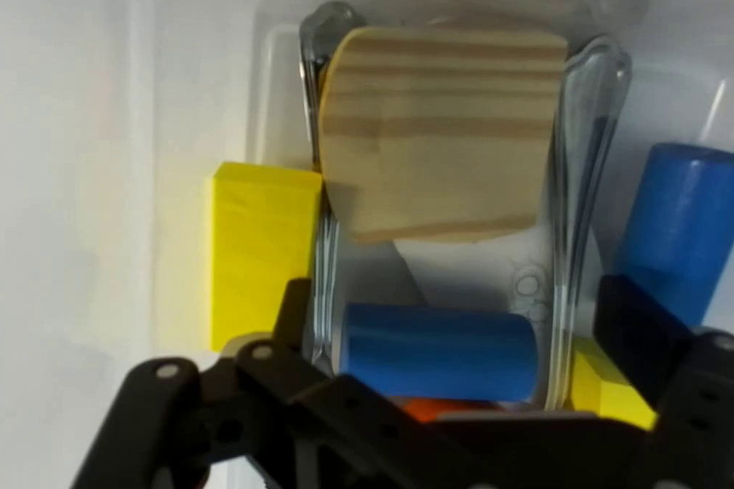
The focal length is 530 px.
The estimated width of the blue cylindrical block near [438, 350] is 0.029 m.
The real-world length of the blue cylindrical block near [438, 350] comes to approximately 0.061 m.
In the real scene, the blue cylindrical block near [438, 350] and the translucent tote near [71, 183] are separated by 0.126 m, point to point.
